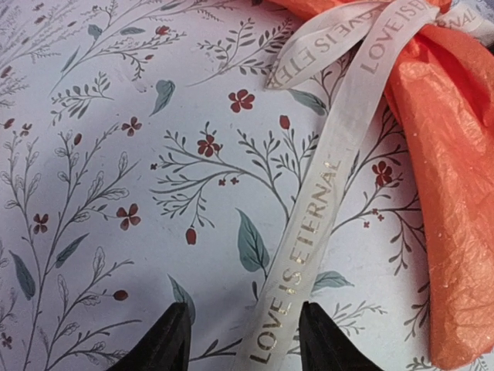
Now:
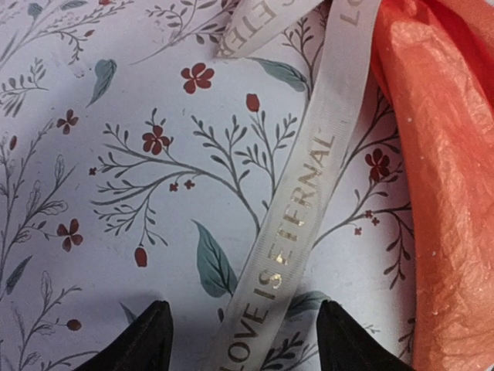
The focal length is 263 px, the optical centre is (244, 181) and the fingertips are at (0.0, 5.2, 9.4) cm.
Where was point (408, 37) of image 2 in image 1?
[413, 73]
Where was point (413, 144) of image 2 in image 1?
[418, 152]
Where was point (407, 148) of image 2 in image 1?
[413, 155]
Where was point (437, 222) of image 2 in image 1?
[440, 209]
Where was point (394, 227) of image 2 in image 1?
[397, 224]
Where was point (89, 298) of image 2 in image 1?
[139, 271]
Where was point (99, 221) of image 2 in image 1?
[156, 206]
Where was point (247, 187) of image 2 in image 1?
[279, 185]
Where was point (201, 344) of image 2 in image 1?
[235, 313]
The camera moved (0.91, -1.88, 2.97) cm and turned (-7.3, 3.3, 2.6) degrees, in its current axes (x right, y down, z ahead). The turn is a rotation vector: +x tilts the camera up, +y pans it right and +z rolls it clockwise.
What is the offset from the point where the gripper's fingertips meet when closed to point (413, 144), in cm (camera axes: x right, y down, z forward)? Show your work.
Same point in image 1: (418, 152)
Lens distortion: large, but it has little effect on this depth
With the camera's turn undone = (418, 152) rotated by (7.3, -3.3, -2.6) degrees = (399, 112)
Disparity in y = 112 - 144 = -32 px
Pixels from centre = 112 - 181 = -69 px
Depth = (focal length * move down - pixels from centre * move ahead) / disparity = (263 * (-1.88) - (-69) * 2.97) / (-32) = (-494.44 - (-204.93)) / (-32) = -289.51 / (-32) = 9.0 cm
Right of the camera ≈ 6.8 cm
Down from the camera ≈ -1.5 cm
From the fingertips = (right, down, depth) - fingertips = (6.8, -1.5, 9.0) - (0.0, 5.2, 9.4) = (6.8, -6.7, -0.4) cm
Is that point where the fingertips would close? no
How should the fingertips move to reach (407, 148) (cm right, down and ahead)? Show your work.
Same point in image 1: (413, 155)
Lens distortion: large, but it has little effect on this depth
With the camera's turn undone = (413, 155) rotated by (7.3, -3.3, -2.6) degrees = (394, 115)
Disparity in y = 115 - 148 = -33 px
Pixels from centre = 115 - 181 = -66 px
Depth = (focal length * move down - pixels from centre * move ahead) / disparity = (263 * (-1.88) - (-66) * 2.97) / (-33) = (-494.44 - (-196.02)) / (-33) = -298.42 / (-33) = 9.0 cm
Right of the camera ≈ 6.4 cm
Down from the camera ≈ -1.3 cm
From the fingertips = (right, down, depth) - fingertips = (6.4, -1.3, 9.0) - (0.0, 5.2, 9.4) = (6.4, -6.5, -0.4) cm
Is that point where the fingertips would close? no
